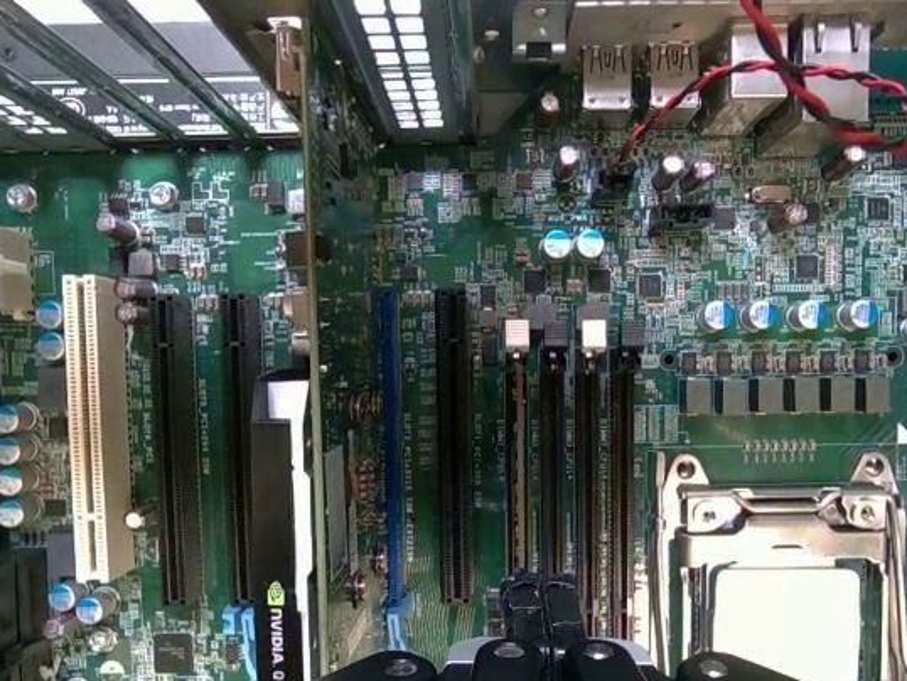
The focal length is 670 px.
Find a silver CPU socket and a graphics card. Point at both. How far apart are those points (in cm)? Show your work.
Silver CPU socket: at (789, 582), depth ~ 19.3 cm
Graphics card: at (285, 575), depth ~ 12.8 cm
Offset across the image ~ 12.9 cm
Depth offset = 19.3 - 12.8 = 6.5 cm
Distance = sqrt(offset across the image**2 + depth offset**2) = sqrt(12.9**2 + 6.5**2) = 14.4 cm
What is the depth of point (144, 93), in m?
0.159
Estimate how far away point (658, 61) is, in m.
0.176
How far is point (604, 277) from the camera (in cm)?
19.4
